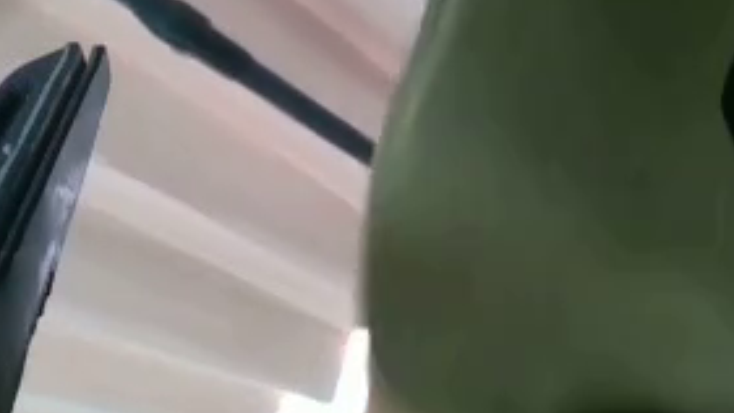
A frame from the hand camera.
How far off is the surface at (152,176) from whoever took this picture? Roughly is fine.
Around 3 ft.
Report the depth value at the surface at (314,325). Roughly is fine.
Around 4 ft.
Who is nearer to the camera, the surface at (220,184) or the surface at (325,367)?
The surface at (220,184).
How far is the surface at (155,380) from where the picture was taken? Roughly is fine.
Around 4 ft.
is the surface at (233,335) closer than 2 ft to the camera
Return a boolean.
False
How far back from the lens is the surface at (194,322)? Roughly is fine.
Around 4 ft.
Find the real distance, not the image one, between the surface at (233,335) and the surface at (220,184). Roughly is fine.
Around 1 ft.
